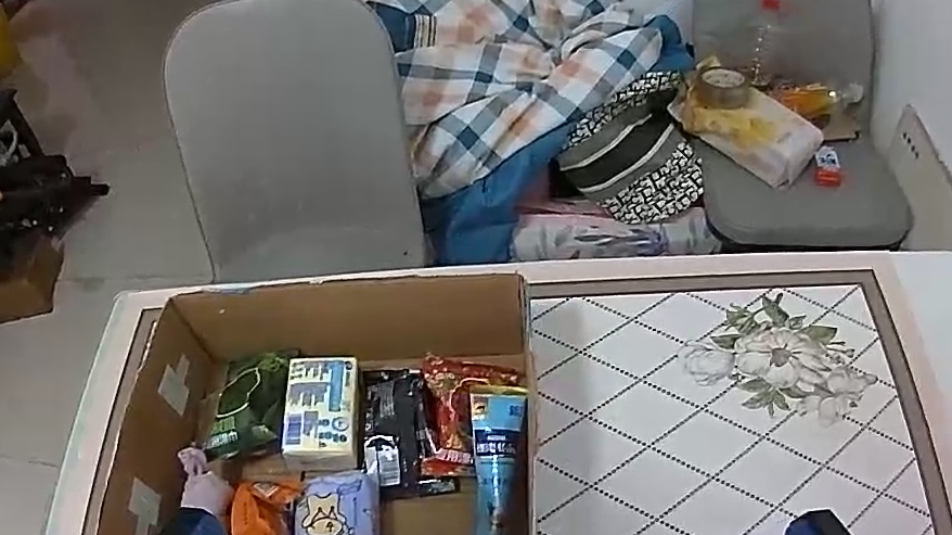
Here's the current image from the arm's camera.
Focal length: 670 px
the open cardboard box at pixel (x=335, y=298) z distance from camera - 565 mm
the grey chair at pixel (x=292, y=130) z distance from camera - 976 mm
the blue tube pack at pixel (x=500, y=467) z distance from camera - 492 mm
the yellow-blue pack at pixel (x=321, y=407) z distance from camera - 551 mm
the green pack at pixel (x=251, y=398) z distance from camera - 555 mm
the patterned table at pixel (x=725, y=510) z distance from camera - 522 mm
